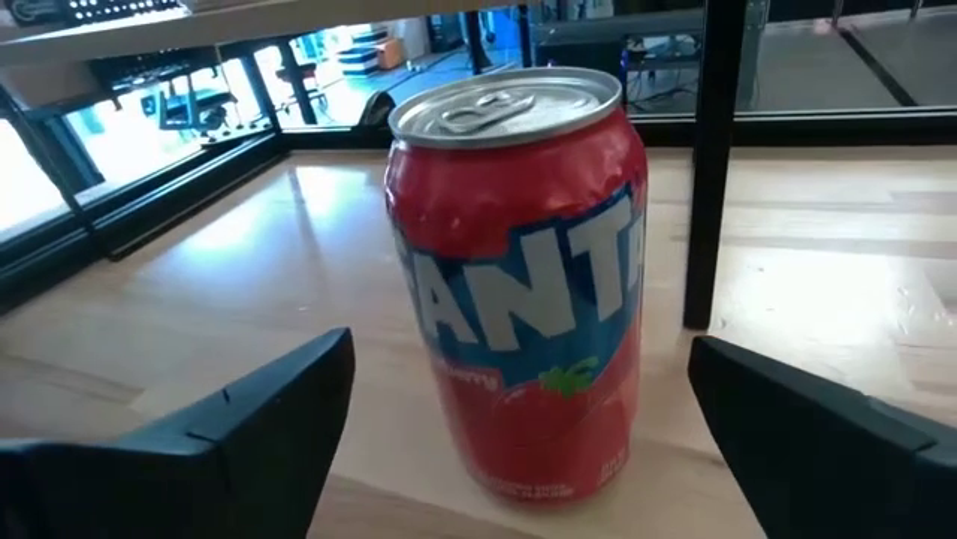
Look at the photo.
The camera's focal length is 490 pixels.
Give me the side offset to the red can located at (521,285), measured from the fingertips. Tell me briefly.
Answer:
Something like 0.3 cm to the left.
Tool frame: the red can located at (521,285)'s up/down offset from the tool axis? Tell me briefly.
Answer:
Around 1.4 cm up, I think.
